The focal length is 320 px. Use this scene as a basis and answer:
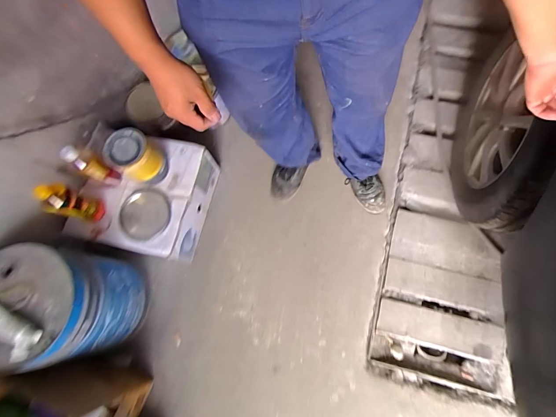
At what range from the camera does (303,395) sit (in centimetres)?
92.4

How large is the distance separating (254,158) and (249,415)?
804 mm

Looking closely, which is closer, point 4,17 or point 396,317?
point 4,17

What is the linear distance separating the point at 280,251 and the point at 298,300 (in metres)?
0.168

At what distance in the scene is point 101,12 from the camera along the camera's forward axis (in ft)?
1.255

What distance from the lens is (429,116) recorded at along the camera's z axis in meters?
1.157

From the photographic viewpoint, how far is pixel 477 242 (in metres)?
0.988

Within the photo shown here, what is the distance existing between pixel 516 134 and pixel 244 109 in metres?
0.636

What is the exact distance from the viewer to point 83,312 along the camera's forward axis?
739 millimetres

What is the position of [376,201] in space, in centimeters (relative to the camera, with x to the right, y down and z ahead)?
(32.1, -2.3, 100.0)

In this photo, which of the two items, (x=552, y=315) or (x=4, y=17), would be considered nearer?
(x=552, y=315)

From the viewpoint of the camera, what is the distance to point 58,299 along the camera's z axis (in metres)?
0.723

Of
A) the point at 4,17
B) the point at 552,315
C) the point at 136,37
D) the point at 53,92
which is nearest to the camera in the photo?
the point at 136,37

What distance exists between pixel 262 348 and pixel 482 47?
144.0cm

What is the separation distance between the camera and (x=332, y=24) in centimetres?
48.2

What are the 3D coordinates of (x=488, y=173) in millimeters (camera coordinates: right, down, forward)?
(566, -94, 809)

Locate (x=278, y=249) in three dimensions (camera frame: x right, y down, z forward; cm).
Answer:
(0.7, 13.7, 106.4)

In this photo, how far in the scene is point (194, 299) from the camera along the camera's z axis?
3.399 ft

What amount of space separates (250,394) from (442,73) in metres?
1.338

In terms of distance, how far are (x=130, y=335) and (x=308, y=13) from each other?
3.311ft

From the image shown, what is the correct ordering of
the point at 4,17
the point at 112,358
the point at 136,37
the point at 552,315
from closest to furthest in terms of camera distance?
the point at 136,37, the point at 552,315, the point at 4,17, the point at 112,358

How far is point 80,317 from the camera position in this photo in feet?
2.407

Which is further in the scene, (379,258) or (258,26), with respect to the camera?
(379,258)
